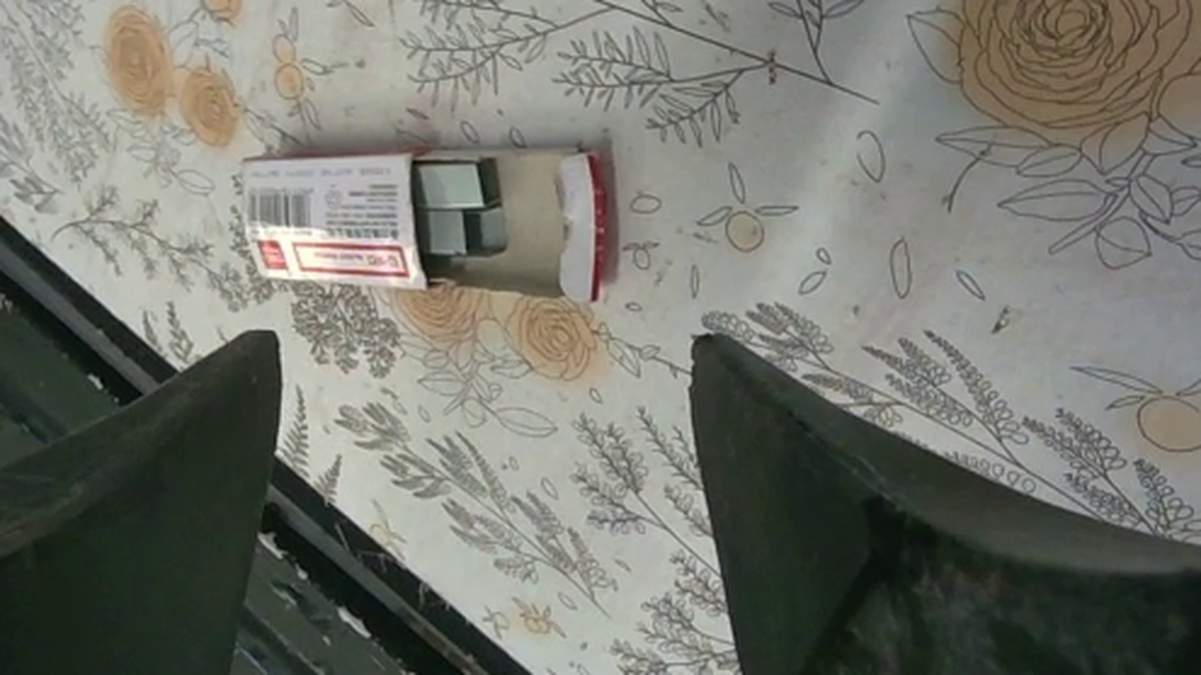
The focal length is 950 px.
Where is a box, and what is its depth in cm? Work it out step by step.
Location: (510, 222)
Edges: (425, 154), (425, 287)
Size in pixels = 287 - 154 = 133 px
Real size ≈ 3.7 cm
Depth = focal length * real size / size in pixels = 950 * 3.7 / 133 = 26.4 cm
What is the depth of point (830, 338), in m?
0.213
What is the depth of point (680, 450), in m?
0.244
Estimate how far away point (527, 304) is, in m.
0.263
